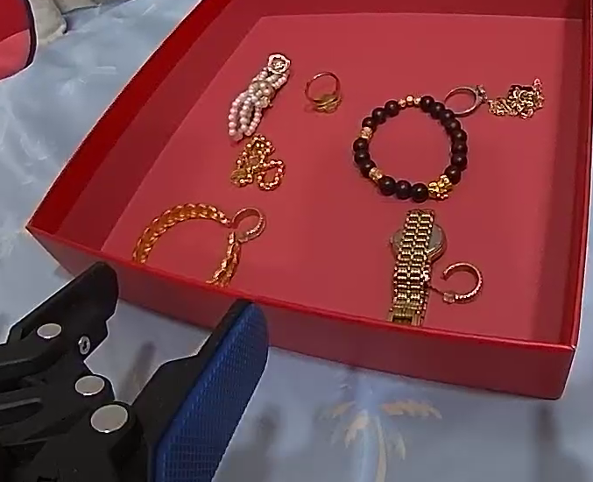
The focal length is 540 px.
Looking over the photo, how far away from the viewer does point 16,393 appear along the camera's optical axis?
111 mm

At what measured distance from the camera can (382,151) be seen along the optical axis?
0.268 metres

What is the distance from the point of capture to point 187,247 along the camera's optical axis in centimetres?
27.1

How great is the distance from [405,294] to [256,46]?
0.226 m

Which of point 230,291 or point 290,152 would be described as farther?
point 290,152

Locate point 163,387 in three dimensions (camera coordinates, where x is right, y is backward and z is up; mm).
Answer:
(-24, -91, -25)

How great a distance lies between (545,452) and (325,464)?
3.02 inches

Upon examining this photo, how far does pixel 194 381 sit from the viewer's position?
9.1cm

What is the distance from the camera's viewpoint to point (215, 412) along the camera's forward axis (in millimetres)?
95

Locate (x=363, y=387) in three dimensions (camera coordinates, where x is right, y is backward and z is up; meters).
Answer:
(0.023, -0.201, -0.056)

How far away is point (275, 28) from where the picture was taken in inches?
14.50

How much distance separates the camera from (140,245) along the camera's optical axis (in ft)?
0.917

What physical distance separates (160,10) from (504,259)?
39.2 cm

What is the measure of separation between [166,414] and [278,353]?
140 millimetres

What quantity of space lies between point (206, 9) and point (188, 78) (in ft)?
0.161

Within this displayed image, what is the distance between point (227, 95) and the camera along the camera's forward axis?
13.31 inches

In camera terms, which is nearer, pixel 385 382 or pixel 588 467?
pixel 588 467

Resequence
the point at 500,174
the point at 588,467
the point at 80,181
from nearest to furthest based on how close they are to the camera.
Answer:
the point at 588,467, the point at 500,174, the point at 80,181

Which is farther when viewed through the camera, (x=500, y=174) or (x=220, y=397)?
(x=500, y=174)

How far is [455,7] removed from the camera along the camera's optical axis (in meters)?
0.312

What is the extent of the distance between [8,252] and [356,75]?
24.8 centimetres

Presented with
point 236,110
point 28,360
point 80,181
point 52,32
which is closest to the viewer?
point 28,360

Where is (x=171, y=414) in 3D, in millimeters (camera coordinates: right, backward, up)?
(-21, -84, -28)
